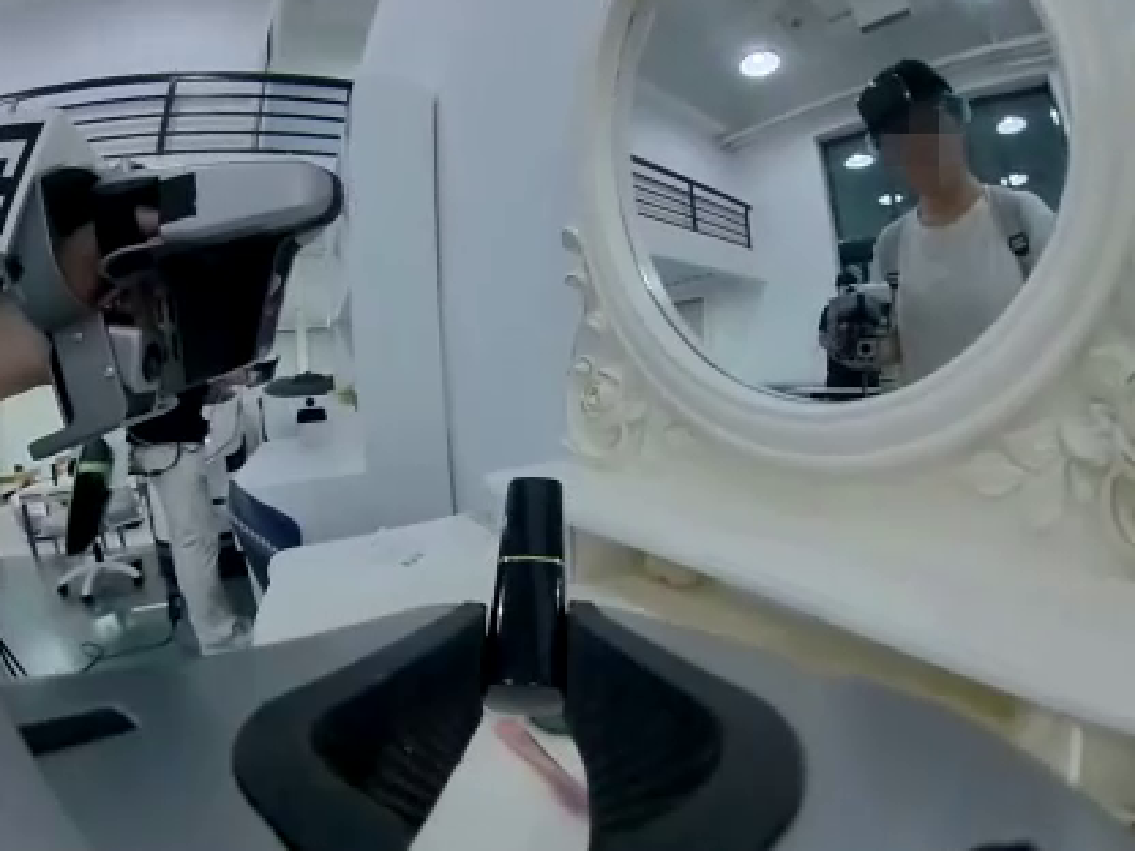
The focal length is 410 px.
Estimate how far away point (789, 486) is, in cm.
31.7
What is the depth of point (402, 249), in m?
1.08
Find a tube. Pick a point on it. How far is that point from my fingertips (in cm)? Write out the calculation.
Where the fingertips would meet: at (511, 598), depth: about 10.7 cm
Tube: at (530, 582), depth: about 10.6 cm
Ahead = object depth - fingertip depth = 10.6 - 10.7 = -0.1 cm
Right of the fingertips: about 0.5 cm
Down from the fingertips: about -0.5 cm
Distance = sqrt(ahead^2 + right^2 + down^2) = sqrt((-0.1)^2 + 0.5^2 + (-0.5)^2) = 0.7 cm
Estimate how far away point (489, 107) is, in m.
0.80
